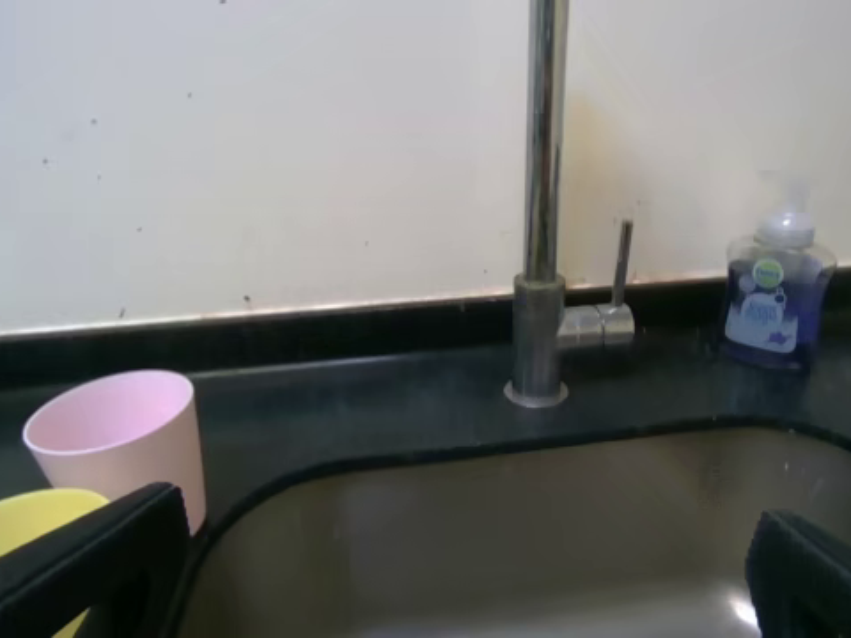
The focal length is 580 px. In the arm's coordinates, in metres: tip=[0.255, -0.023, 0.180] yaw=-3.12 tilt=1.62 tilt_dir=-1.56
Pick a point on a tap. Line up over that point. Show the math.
Tap: pixel (541, 197)
Spot straight below the gripper: below the image
Gap right in the image ≈ 0.041 m
Gap up in the image ≈ 0.293 m
Image right, in the arm's axes = (cos(yaw), sin(yaw)) = (cos(-3.12), sin(-3.12)) = (-1.000, -0.022)
Image up, in the arm's axes = (-sin(yaw), cos(yaw)) = (0.022, -1.000)
Move = gap right · image right + gap up · image up = 0.041 · (-1.000, -0.022) + 0.293 · (0.022, -1.000) = (-0.035, -0.294) m
Goal = tip + move = (0.255, -0.023) + (-0.035, -0.294) = (0.220, -0.317) m
Length of the move = √((-0.035)² + (-0.294)²) = 0.296 m
Lined up before the move (within 0.02 m)? 0.296 ≥ 0.02, so no
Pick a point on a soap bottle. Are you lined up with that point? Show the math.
Soap bottle: pixel (780, 293)
Spot straight below the gripper: below the image
Gap right in the image ≈ 0.234 m
Gap up in the image ≈ 0.353 m
Image right, in the arm's axes = (cos(yaw), sin(yaw)) = (cos(-3.12), sin(-3.12)) = (-1.000, -0.022)
Image up, in the arm's axes = (-sin(yaw), cos(yaw)) = (0.022, -1.000)
Move = gap right · image right + gap up · image up = 0.234 · (-1.000, -0.022) + 0.353 · (0.022, -1.000) = (-0.226, -0.358) m
Goal = tip + move = (0.255, -0.023) + (-0.226, -0.358) = (0.029, -0.381) m
Length of the move = √((-0.226)² + (-0.358)²) = 0.423 m
Lined up (within 0.02 m)? 0.423 ≥ 0.02, so no
